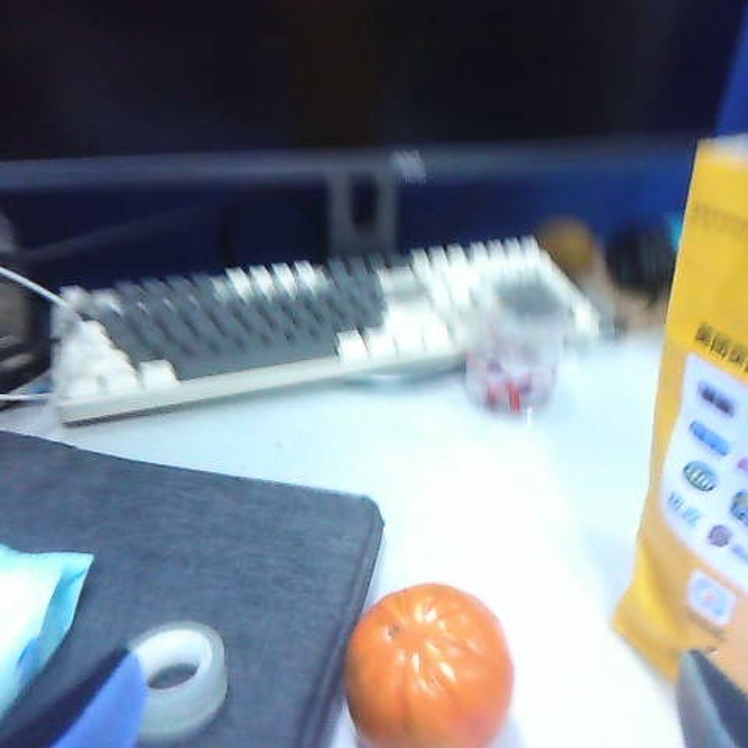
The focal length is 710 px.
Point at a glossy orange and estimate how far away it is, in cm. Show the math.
Location: (427, 677)
Edges: (346, 666), (511, 666)
Size in pixels = 511 − 346 = 165 px
Real size ≈ 7.2 cm
Distance = focal length × real size / size in pixels = 710 × 7.2 / 165 = 31.0 cm
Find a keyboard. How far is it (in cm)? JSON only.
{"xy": [161, 342], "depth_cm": 53.6}
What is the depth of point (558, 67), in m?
0.555
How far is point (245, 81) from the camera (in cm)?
46.3
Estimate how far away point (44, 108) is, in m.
0.424
